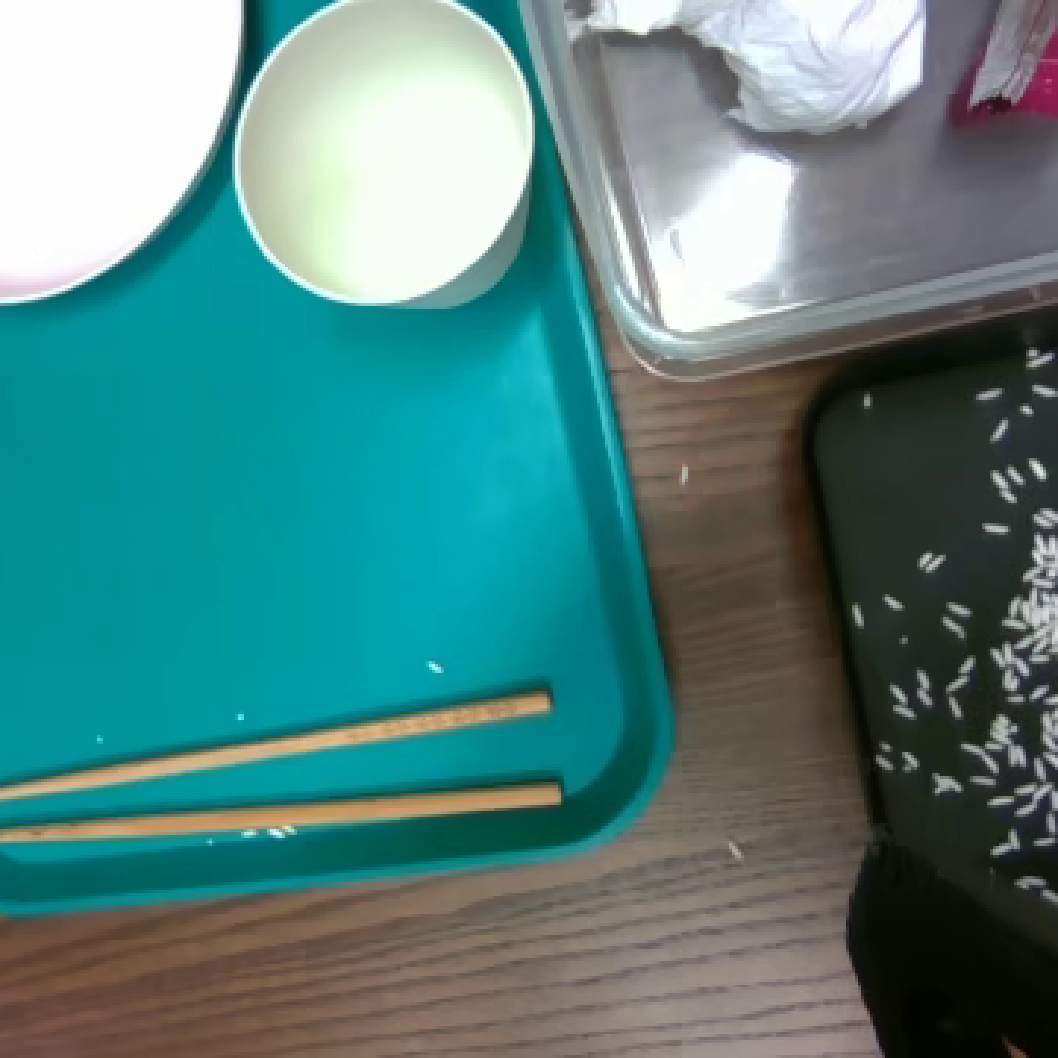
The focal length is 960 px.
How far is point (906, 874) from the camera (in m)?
0.085
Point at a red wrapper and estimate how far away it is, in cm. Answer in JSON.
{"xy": [1050, 72], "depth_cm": 22.9}
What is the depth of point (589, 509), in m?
0.313
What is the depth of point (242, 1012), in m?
0.371
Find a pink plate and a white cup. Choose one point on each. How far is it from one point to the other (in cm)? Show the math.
Pink plate: at (10, 119), depth ≈ 35.5 cm
White cup: at (383, 127), depth ≈ 24.1 cm
Gap across the image ≈ 15.0 cm
Depth gap = 35.5 - 24.1 = 11.4 cm
Total distance = sqrt(gap across the image^2 + depth gap^2) = sqrt(15.0^2 + 11.4^2) = 18.8 cm
